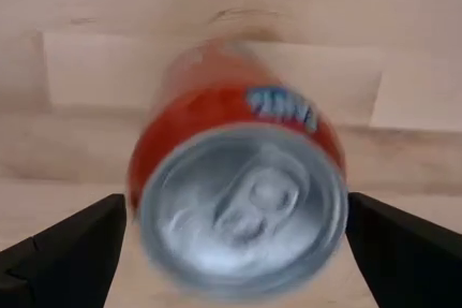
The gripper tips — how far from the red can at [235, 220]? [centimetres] about 2.2cm
